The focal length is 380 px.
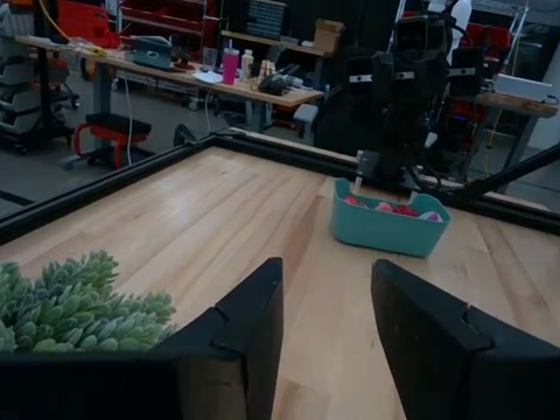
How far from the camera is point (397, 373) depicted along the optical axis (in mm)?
87

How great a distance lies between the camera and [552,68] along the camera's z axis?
13.615ft

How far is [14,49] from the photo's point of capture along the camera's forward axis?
2.549 m

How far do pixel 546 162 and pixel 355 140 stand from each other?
155.1 cm

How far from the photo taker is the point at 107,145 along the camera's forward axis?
2792mm

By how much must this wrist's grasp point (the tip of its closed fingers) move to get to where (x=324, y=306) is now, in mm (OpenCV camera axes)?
(31, 75, 264)

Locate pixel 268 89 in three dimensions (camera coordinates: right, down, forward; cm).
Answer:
(-6.3, -70.2, 220.5)

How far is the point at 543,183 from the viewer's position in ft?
12.163

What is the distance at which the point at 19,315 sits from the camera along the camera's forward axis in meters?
0.136

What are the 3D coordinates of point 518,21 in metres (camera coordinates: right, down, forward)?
(2.396, -1.893, 3.688)

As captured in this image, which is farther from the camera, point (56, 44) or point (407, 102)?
point (56, 44)

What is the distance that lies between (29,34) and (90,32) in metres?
0.368

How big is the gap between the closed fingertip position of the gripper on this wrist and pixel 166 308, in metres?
0.113

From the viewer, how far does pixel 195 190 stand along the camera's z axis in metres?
0.578

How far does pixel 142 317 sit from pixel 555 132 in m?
5.334

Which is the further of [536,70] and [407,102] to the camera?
[536,70]

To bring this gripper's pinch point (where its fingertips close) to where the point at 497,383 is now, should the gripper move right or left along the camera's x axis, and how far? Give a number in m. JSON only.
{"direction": "right", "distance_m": 0.016}

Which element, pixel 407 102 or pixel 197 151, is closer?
pixel 407 102

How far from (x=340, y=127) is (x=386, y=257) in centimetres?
178.7

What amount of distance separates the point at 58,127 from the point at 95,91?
0.483 metres

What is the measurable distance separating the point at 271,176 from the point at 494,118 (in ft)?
10.362

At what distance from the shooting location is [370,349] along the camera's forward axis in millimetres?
327

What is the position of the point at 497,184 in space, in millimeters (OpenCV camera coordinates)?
(397, -46, 673)

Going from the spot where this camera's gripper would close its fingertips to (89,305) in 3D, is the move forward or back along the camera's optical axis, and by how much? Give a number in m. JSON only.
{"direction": "forward", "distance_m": 0.036}

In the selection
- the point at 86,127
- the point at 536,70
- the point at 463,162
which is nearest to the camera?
the point at 86,127

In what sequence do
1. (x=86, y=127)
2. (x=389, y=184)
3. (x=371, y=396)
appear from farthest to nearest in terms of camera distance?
(x=86, y=127) → (x=389, y=184) → (x=371, y=396)

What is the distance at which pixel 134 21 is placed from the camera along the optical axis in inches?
194.96
